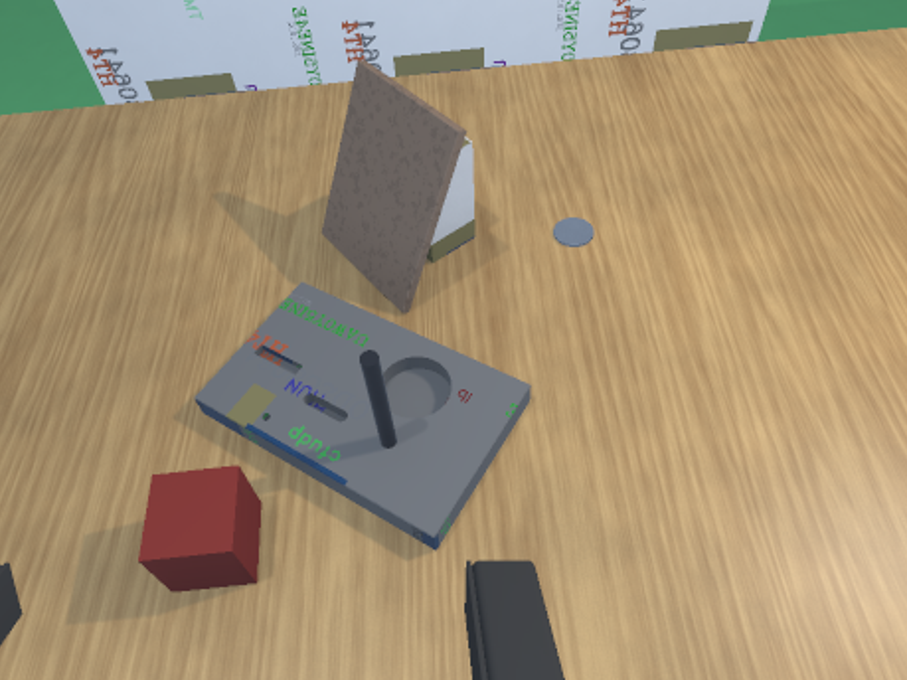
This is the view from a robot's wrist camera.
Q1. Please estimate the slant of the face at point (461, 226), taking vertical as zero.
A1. 0 deg.

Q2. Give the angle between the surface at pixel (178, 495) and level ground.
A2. 0 deg.

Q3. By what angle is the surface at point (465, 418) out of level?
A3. 0 deg.

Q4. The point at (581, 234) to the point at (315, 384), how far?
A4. 7 in.

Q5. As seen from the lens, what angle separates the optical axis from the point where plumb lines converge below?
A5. 37 deg.

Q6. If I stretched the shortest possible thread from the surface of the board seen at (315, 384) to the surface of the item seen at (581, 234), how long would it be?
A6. 4 in.

